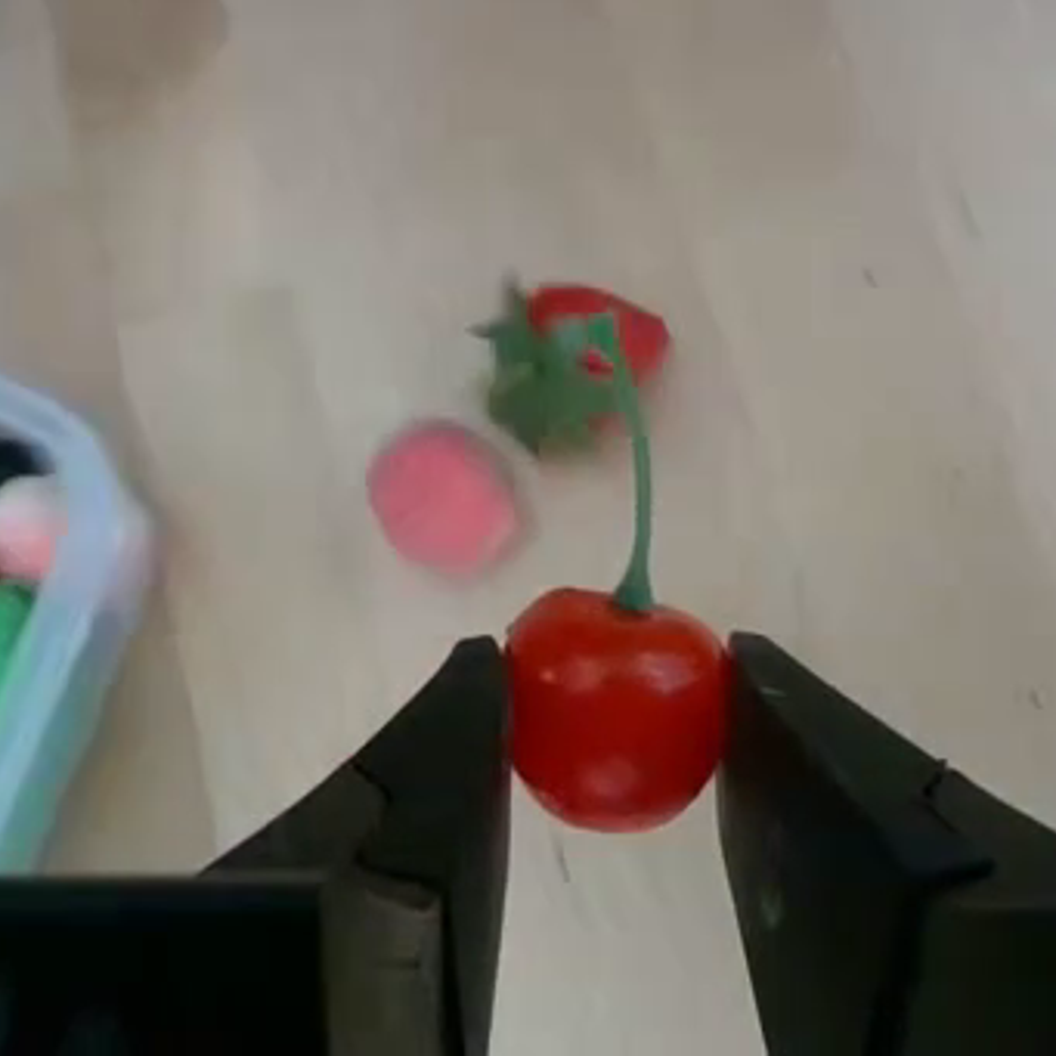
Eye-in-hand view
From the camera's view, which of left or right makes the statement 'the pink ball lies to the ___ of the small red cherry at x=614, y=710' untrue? right
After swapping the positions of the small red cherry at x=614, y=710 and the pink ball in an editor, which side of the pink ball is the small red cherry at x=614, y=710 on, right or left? left
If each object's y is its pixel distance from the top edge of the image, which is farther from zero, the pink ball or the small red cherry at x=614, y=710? the small red cherry
